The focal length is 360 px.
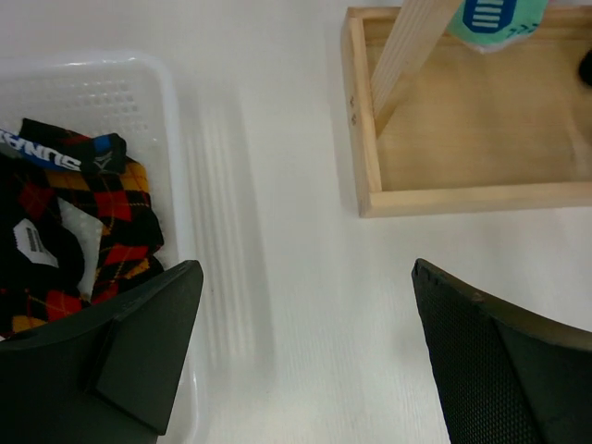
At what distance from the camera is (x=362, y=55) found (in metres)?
0.40

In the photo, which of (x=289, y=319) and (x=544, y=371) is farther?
(x=289, y=319)

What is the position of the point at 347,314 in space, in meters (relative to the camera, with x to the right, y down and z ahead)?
(0.049, 0.097, 0.383)

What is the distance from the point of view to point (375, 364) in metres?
0.37

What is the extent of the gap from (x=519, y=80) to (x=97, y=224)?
533mm

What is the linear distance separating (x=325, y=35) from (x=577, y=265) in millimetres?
409

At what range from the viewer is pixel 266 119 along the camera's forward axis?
1.402ft

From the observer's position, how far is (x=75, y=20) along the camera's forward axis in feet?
1.45

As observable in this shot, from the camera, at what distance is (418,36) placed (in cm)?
26.5

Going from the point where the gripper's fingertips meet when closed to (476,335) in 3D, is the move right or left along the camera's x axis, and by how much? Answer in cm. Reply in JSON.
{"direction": "right", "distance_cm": 4.4}

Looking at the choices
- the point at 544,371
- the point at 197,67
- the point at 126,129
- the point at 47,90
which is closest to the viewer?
the point at 544,371

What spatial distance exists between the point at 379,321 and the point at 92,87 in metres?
0.37

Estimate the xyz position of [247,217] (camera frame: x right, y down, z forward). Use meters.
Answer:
(-0.059, -0.005, 0.400)

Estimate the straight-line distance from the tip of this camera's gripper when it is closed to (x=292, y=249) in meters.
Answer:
0.25

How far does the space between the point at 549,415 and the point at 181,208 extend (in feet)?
0.89

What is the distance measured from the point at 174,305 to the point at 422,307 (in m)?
0.09

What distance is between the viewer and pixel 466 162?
42.7 centimetres

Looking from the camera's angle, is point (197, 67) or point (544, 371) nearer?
point (544, 371)

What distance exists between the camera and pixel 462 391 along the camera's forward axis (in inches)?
3.94

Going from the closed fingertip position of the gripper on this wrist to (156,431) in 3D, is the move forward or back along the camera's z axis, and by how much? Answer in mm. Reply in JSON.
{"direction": "back", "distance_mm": 41}

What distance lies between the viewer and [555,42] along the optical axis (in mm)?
468

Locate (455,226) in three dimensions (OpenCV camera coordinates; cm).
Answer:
(17.7, 0.4, 41.2)

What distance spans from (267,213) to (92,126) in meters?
0.21

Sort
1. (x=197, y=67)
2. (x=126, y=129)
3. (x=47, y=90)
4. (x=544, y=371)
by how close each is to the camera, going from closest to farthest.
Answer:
(x=544, y=371)
(x=47, y=90)
(x=126, y=129)
(x=197, y=67)

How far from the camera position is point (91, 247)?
37.5cm

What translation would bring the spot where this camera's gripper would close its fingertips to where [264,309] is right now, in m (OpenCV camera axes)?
(-0.039, 0.072, 0.230)

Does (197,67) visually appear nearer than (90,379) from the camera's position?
No
